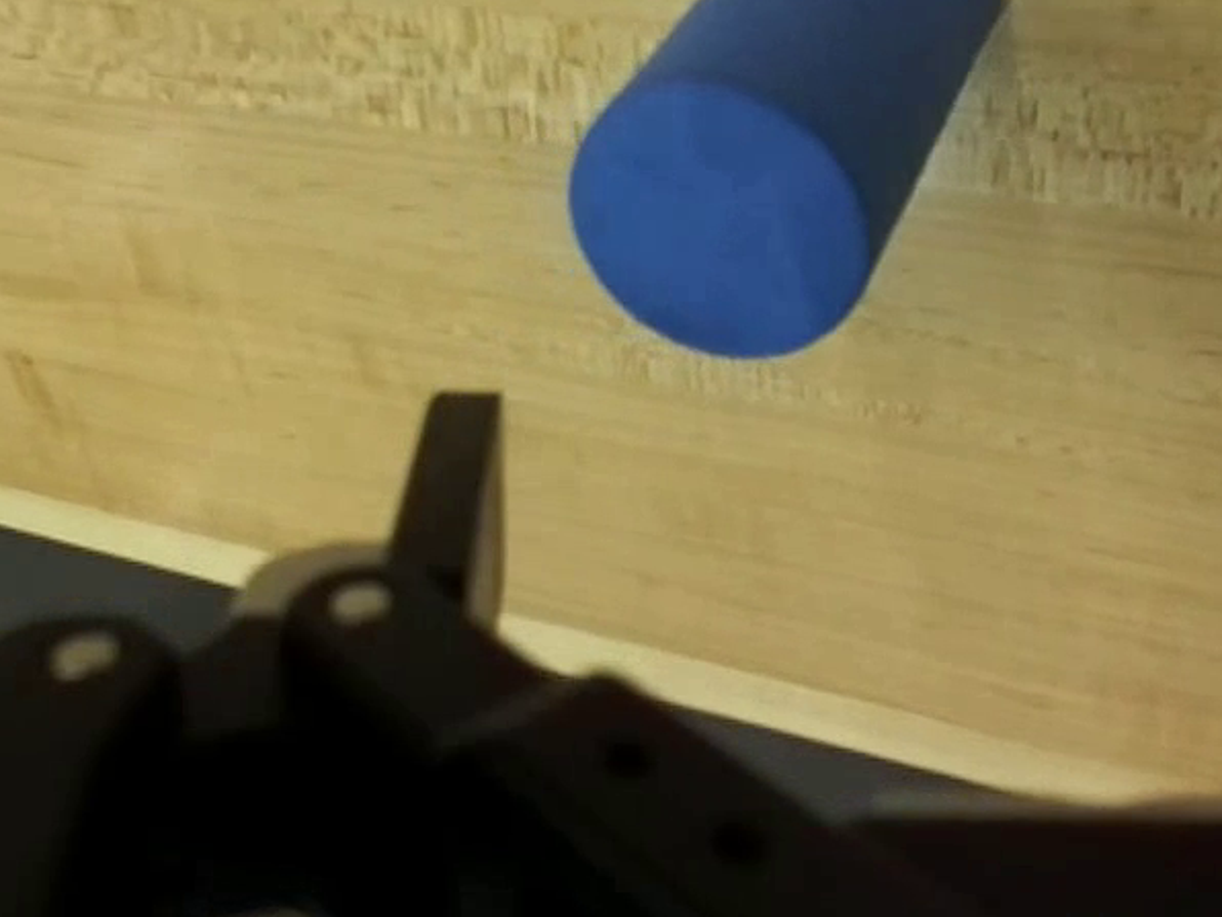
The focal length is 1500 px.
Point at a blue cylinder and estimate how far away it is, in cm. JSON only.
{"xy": [753, 154], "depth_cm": 16.4}
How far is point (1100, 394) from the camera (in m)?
0.25
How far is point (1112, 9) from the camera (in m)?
0.22
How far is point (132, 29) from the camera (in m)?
0.30
